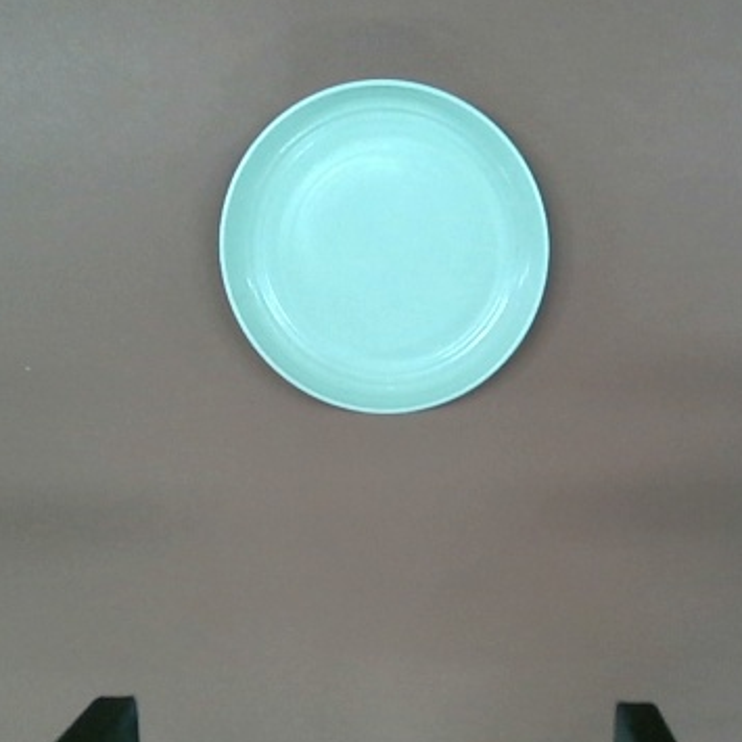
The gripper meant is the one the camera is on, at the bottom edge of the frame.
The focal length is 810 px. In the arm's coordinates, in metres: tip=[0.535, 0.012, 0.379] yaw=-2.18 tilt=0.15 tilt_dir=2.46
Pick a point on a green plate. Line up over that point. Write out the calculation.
Green plate: pixel (385, 245)
Where the gripper would land: (421, 367)
Gap right in the image: about -0.021 m
Gap up in the image: about 0.077 m
Image right, in the arm's axes = (cos(yaw), sin(yaw)) = (cos(-2.18), sin(-2.18)) = (-0.572, -0.820)
Image up, in the arm's axes = (-sin(yaw), cos(yaw)) = (0.820, -0.572)
Move = gap right * image right + gap up * image up = -0.021 * (-0.572, -0.820) + 0.077 * (0.820, -0.572) = (0.075, -0.027) m
New position = tip + move = (0.535, 0.012) + (0.075, -0.027) = (0.610, -0.015) m
Length of the move = sqrt(0.075^2 + (-0.027)^2) = 0.080 m
Lined up before moving (within 0.02 m)? 0.080 >= 0.02, so no
